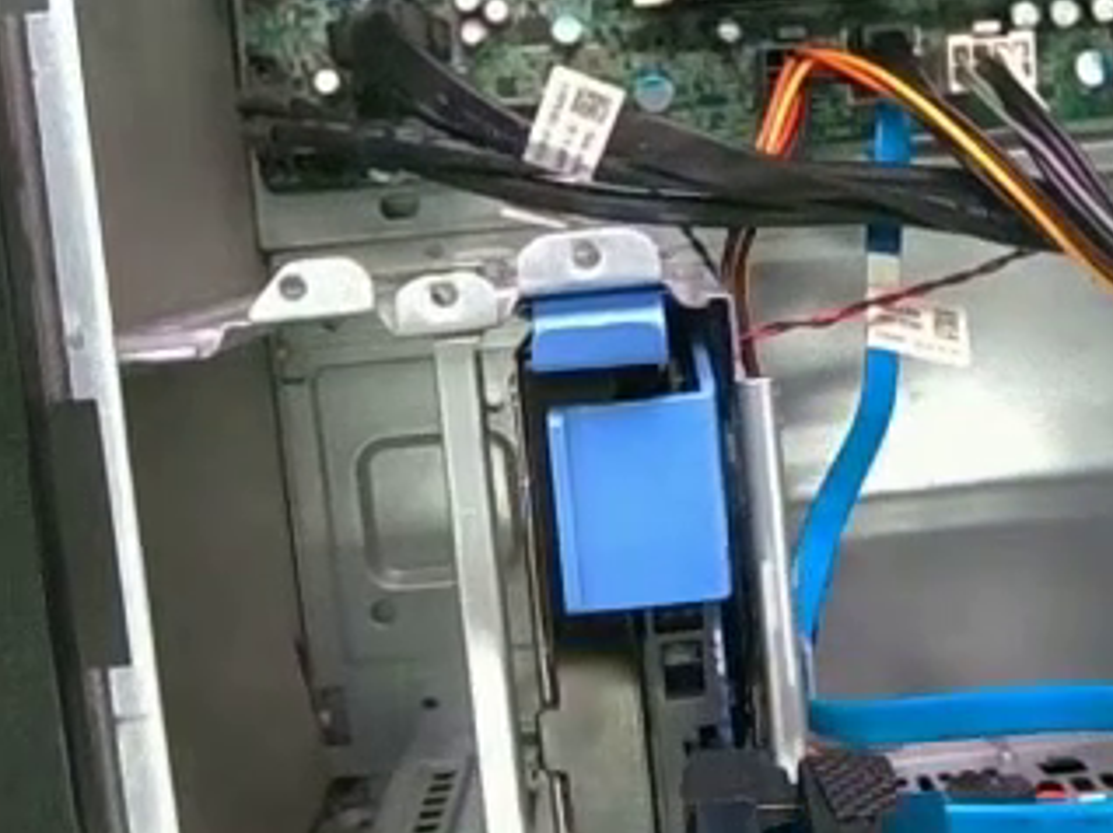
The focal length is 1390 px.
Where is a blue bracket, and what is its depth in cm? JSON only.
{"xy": [635, 467], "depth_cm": 17.4}
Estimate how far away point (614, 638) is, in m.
0.18
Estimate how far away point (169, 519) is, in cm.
23.7
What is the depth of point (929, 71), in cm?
30.1
